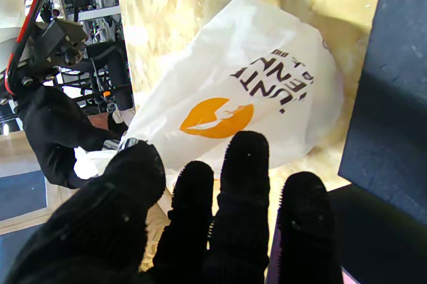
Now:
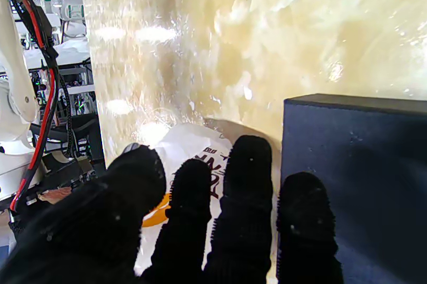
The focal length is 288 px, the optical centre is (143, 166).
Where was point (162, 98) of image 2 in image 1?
out of view
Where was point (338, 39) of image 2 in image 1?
out of view
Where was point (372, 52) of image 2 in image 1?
out of view
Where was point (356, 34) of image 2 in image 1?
out of view
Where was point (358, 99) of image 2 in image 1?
out of view
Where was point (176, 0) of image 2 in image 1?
out of view
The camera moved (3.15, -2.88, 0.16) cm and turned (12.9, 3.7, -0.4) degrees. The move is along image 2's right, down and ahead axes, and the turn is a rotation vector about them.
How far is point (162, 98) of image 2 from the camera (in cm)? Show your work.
Match in image 1: out of view, so can't triangulate
Depth by eye ≈ 40.1 cm
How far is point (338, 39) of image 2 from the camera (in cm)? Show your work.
Match in image 1: out of view, so can't triangulate
Depth by eye ≈ 16.2 cm
